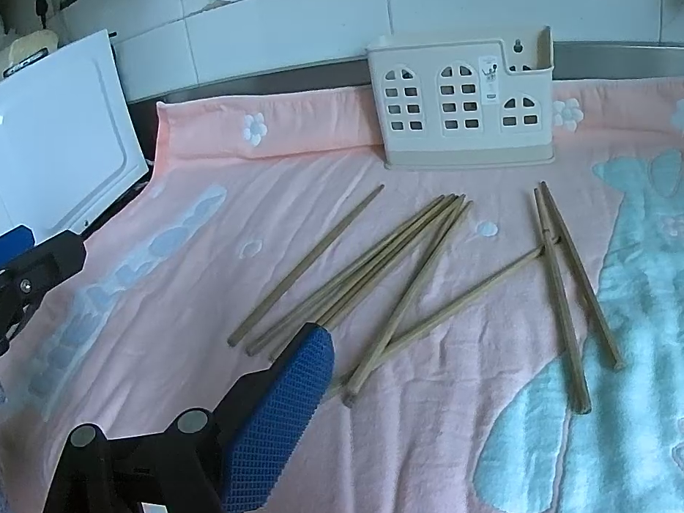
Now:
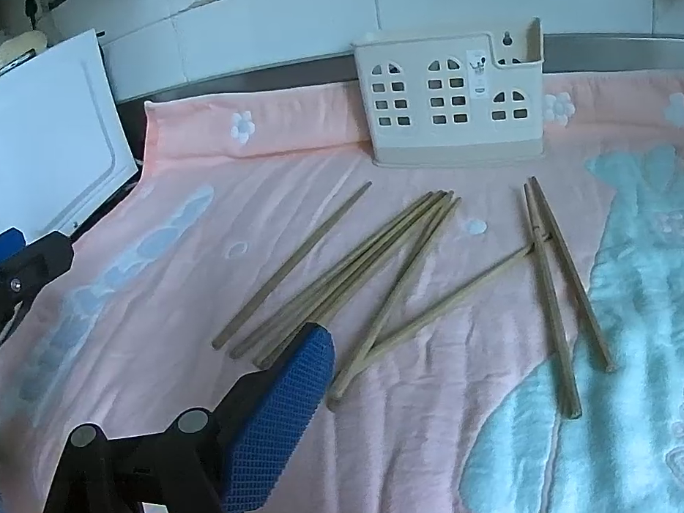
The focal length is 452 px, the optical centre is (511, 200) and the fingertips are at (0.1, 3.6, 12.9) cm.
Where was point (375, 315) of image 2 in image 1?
[390, 313]
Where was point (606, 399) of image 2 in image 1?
[614, 395]
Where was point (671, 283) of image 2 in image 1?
[676, 284]
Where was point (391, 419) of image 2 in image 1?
[406, 414]
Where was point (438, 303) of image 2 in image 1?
[451, 302]
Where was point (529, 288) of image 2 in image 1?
[540, 288]
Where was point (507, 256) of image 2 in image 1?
[518, 258]
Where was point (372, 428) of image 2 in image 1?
[388, 422]
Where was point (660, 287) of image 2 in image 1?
[667, 288]
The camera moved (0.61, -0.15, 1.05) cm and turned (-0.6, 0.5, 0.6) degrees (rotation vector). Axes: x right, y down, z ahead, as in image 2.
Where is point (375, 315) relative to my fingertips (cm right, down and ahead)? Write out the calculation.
Match in image 1: (390, 313)
Lens distortion: too large to triangulate
Depth: about 30.0 cm
Right of the camera: about -9.6 cm
Down from the camera: about 8.1 cm
Offset = (right, down, depth) - fingertips = (-9.6, 8.1, 30.0) - (0.1, 3.6, 12.9) = (-9.7, 4.5, 17.1) cm
Between the fingers? no
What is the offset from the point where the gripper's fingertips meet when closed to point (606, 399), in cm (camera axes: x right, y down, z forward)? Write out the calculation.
Match in image 1: (614, 395)
Lens distortion: noticeable, but triangulation still works here
Corrected for the turn = (614, 395) rotated by (0.6, -0.5, -0.6) degrees = (611, 388)
Disparity in y = 388 - 399 = -11 px
Pixels from centre = 388 - 200 = 188 px
Depth = (focal length * move down - pixels from centre * move ahead) / disparity = (452 * (-0.15) - 188 * 1.05) / (-11) = (-67.8 - 197.4) / (-11) = -265.2 / (-11) = 24.1 cm
Right of the camera: about 5.5 cm
Down from the camera: about 11.6 cm
Offset = (right, down, depth) - fingertips = (5.5, 11.6, 24.1) - (0.1, 3.6, 12.9) = (5.4, 8.0, 11.2) cm
Between the fingers? no
